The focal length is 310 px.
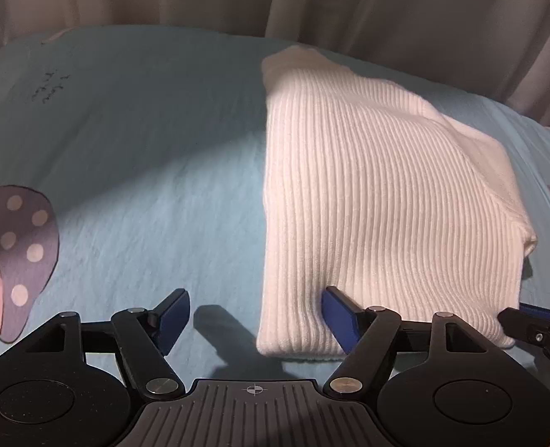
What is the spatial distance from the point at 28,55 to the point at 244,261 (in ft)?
1.653

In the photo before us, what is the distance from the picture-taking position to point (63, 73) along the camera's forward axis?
0.983 feet

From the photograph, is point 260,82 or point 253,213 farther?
point 260,82

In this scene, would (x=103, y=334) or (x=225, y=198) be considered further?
(x=225, y=198)

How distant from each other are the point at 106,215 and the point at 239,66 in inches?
9.24

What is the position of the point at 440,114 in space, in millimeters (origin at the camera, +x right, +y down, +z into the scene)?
(159, -103, 256)

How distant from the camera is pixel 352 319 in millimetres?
109

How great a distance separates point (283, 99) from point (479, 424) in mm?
222

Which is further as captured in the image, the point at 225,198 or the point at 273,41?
the point at 273,41

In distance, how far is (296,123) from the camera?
0.198 meters

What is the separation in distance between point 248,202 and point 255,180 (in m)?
0.022

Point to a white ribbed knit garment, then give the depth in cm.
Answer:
(369, 203), 17.0 cm

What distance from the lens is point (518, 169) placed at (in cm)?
30.3

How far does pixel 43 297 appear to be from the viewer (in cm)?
15.2

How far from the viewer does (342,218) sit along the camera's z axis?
0.542 ft

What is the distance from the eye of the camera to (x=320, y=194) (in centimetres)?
17.1

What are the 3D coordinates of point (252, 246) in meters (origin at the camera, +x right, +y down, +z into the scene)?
(-0.014, 0.015, 0.198)

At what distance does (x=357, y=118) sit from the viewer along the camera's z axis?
0.669 feet

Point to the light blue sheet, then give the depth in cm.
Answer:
(136,145), 23.7 cm
